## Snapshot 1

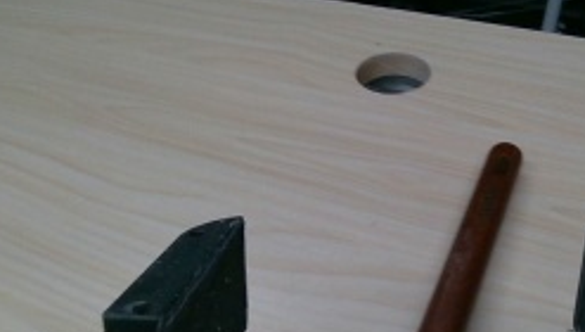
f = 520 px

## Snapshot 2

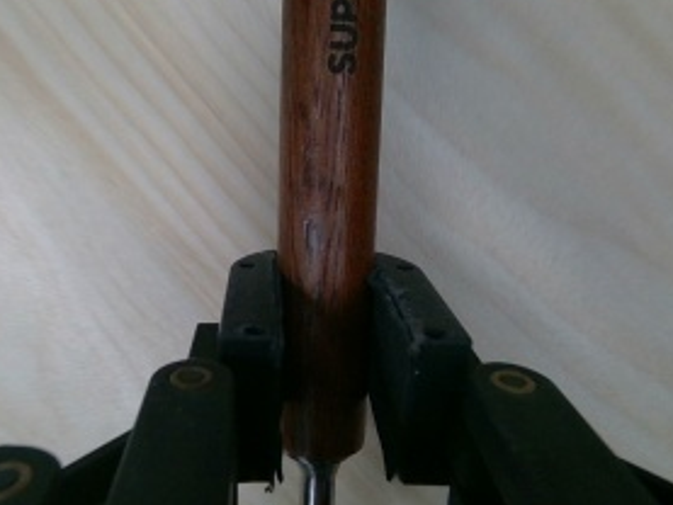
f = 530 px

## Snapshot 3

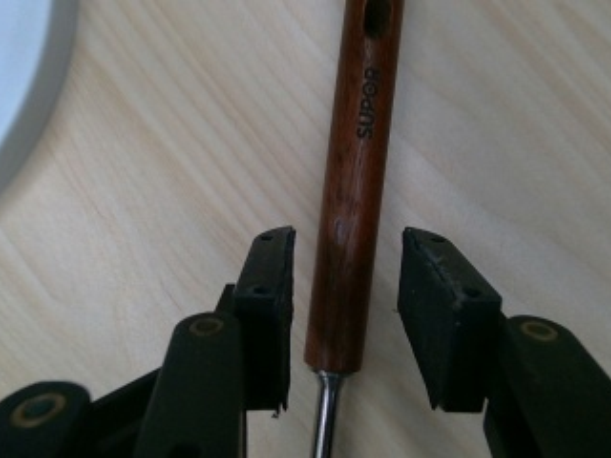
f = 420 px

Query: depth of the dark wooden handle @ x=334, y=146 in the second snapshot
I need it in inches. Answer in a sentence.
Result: I'd estimate 3.3 inches.
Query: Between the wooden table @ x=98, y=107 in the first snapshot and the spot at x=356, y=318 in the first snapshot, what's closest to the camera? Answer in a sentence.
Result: That would be the spot at x=356, y=318 in the first snapshot.
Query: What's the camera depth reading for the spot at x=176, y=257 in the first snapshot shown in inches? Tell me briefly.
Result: 3.3 inches or so.
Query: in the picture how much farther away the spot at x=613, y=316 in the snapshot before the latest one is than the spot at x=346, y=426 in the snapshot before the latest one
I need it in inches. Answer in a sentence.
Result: That's about 1.8 inches.
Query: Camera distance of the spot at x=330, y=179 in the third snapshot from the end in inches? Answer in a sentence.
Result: It's 10.8 inches away.
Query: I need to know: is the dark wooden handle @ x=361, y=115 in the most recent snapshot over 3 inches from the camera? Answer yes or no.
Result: Yes.
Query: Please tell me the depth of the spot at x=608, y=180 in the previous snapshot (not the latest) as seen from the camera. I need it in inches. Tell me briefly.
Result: Roughly 5.3 inches from the viewpoint.
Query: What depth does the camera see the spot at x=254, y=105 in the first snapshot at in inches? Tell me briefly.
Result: Somewhere near 13.2 inches.
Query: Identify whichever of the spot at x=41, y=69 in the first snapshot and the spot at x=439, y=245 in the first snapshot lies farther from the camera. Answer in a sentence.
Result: My answer is the spot at x=41, y=69 in the first snapshot.
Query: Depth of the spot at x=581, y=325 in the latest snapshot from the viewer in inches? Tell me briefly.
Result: Roughly 5.3 inches.
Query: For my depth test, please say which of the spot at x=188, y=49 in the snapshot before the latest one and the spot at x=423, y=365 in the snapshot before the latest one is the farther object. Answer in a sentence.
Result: The spot at x=188, y=49 in the snapshot before the latest one, it's more distant.
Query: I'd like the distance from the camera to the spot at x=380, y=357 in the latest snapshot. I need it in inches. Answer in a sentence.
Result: It's about 5.3 inches away.
